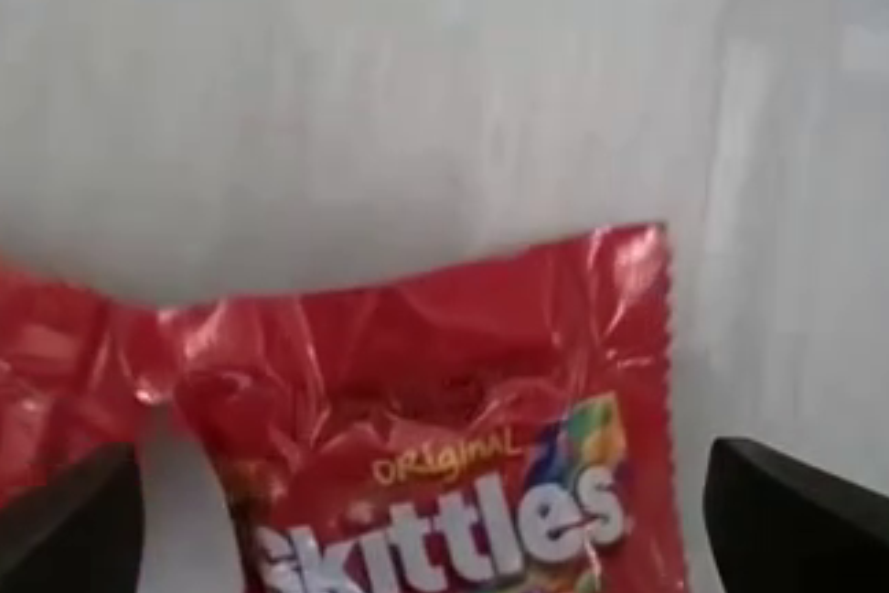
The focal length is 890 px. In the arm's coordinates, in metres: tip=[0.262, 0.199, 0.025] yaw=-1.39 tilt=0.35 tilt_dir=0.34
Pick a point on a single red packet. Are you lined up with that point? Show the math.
Single red packet: pixel (437, 509)
Spot straight below the gripper: (435, 488)
Gap right in the image: about 0.000 m
Gap up in the image: about -0.003 m
Image right, in the arm's axes = (cos(yaw), sin(yaw)) = (cos(-1.39), sin(-1.39)) = (0.180, -0.984)
Image up, in the arm's axes = (-sin(yaw), cos(yaw)) = (0.984, 0.180)
Move = gap right * image right + gap up * image up = 0.000 * (0.180, -0.984) + (-0.003) * (0.984, 0.180) = (-0.003, -0.001) m
Target = tip + move = (0.262, 0.199) + (-0.003, -0.001) = (0.259, 0.198) m
Length of the move = sqrt((-0.003)^2 + (-0.001)^2) = 0.003 m
Lined up (within 0.02 m)? 0.003 < 0.02, so yes
